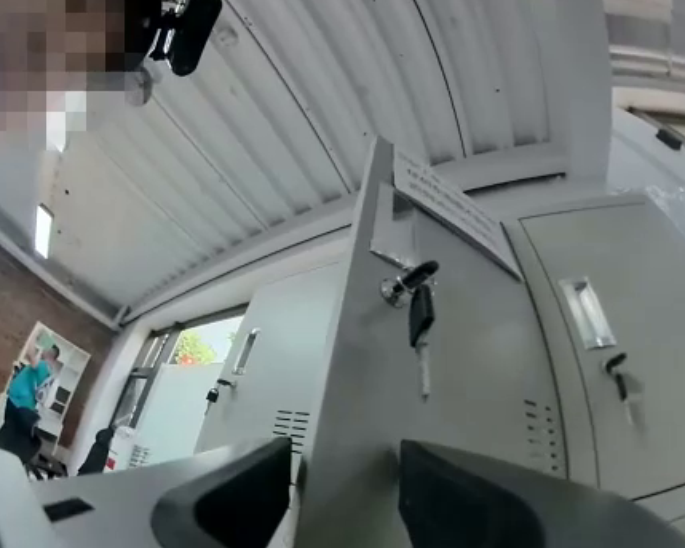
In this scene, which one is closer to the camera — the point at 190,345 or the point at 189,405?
the point at 189,405

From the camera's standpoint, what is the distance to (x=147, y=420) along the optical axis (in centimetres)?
185.7

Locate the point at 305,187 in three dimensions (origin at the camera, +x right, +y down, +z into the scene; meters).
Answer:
(-0.243, -0.583, 1.618)

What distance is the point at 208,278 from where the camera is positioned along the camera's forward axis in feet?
7.092

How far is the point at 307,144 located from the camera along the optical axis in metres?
1.403

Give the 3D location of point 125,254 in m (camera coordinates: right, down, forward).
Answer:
(-2.612, -0.348, 2.391)

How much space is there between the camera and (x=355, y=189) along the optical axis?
157.3 cm

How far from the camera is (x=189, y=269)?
242.1 centimetres

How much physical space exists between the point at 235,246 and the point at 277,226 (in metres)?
0.475

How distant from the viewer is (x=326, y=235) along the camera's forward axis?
1.606m

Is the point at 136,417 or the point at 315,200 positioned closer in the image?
the point at 315,200

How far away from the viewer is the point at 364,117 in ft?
4.101

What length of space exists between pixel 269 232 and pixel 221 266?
22.46 inches

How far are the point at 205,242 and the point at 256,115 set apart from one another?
126.0cm

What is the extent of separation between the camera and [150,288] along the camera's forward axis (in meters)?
2.850

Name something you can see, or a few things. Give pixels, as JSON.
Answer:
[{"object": "door panel", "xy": [371, 395]}]

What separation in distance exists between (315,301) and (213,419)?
31.5 cm

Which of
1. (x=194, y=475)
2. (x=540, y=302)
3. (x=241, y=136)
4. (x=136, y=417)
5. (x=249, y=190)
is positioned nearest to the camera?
(x=194, y=475)
